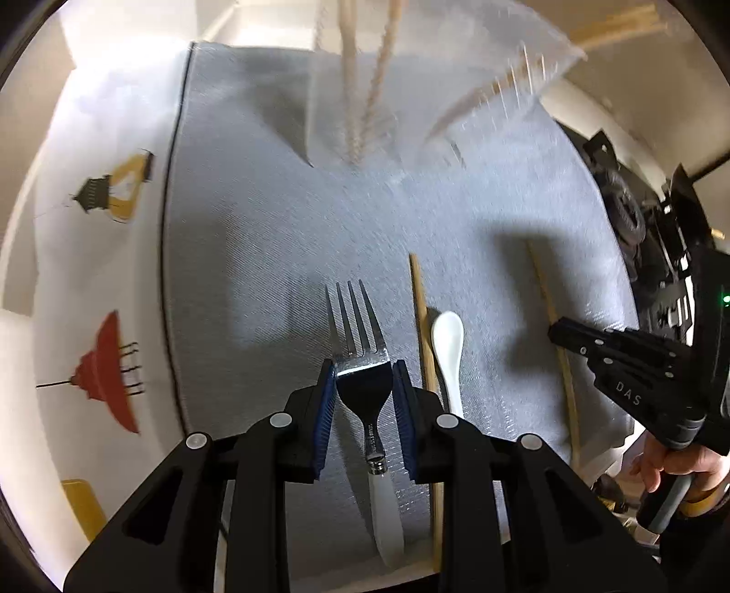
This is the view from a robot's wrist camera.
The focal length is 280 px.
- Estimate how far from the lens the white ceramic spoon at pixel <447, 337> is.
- Close to 17 centimeters.
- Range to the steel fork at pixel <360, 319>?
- It's 17 centimeters away.
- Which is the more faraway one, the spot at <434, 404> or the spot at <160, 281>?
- The farther one is the spot at <160, 281>.
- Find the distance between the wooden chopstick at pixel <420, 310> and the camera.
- Approximately 18 centimeters.
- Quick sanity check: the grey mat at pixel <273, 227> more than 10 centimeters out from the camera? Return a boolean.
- True
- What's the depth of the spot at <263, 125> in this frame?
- It's 19 centimeters away.
